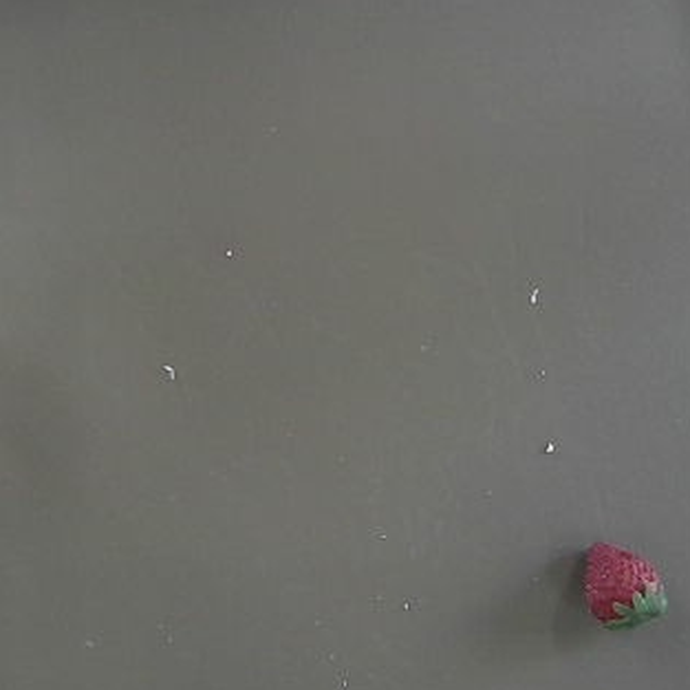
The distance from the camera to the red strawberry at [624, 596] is 42.5 cm.
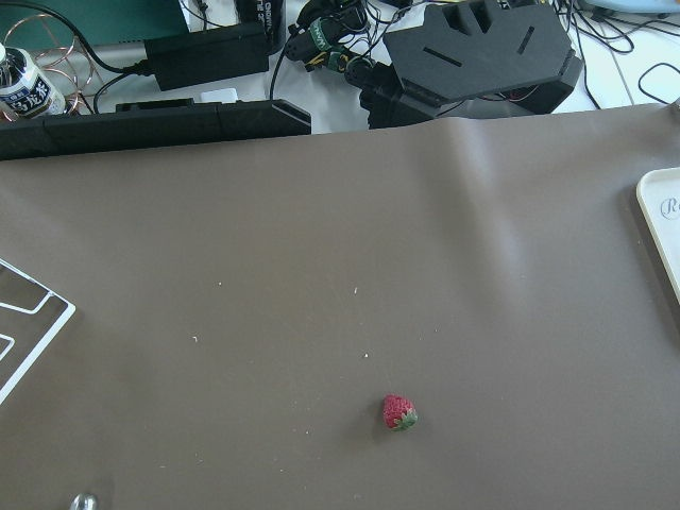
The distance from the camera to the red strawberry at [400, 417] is 47.2 cm.
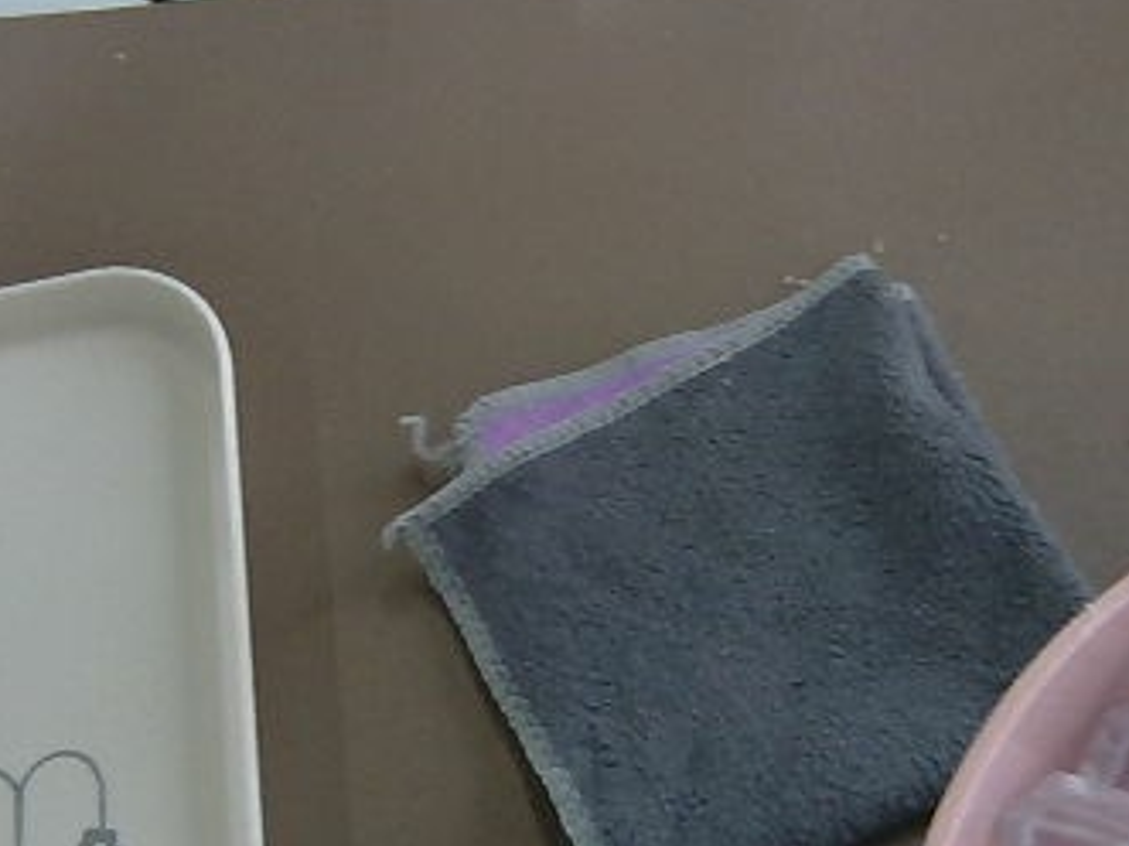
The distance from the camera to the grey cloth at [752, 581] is 35.1 cm.
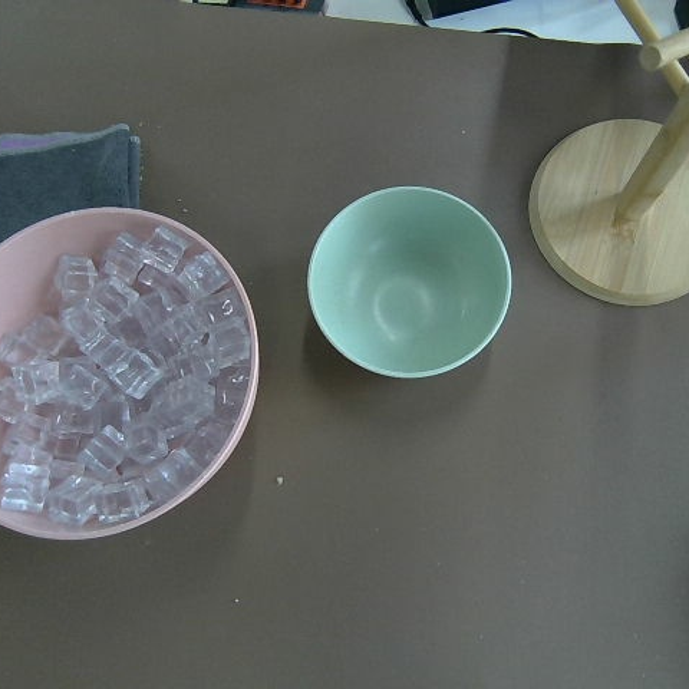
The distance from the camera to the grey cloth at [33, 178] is 51.8 cm.
